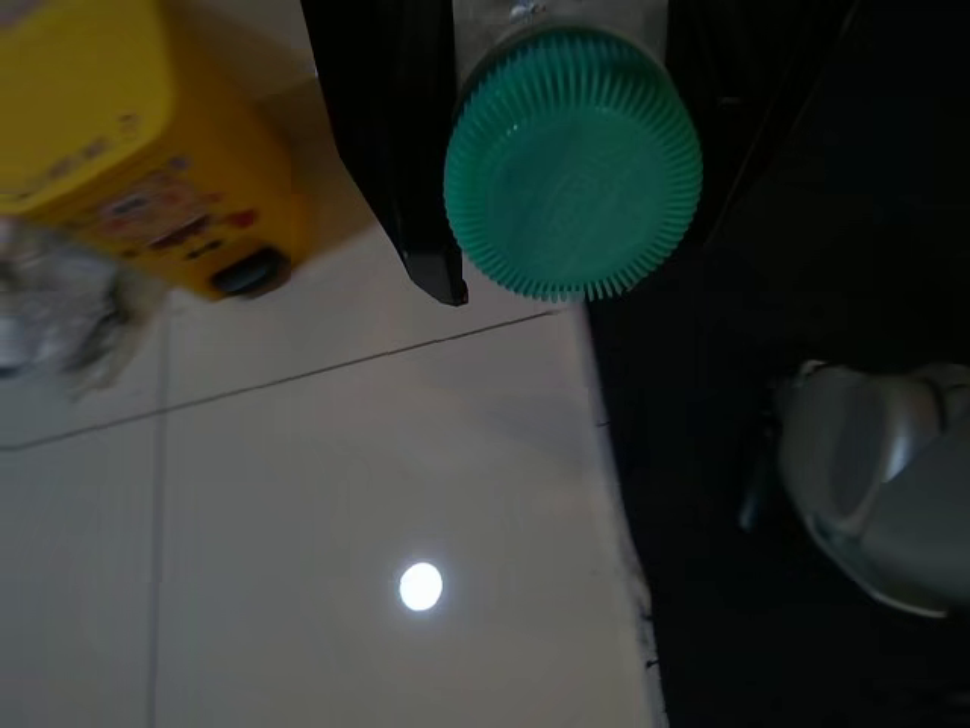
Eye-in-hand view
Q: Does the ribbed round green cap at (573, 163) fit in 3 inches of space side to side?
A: yes
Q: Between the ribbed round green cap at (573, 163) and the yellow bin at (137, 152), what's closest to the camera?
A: the ribbed round green cap
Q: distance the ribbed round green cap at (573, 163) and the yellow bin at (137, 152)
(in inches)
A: 20.2 inches
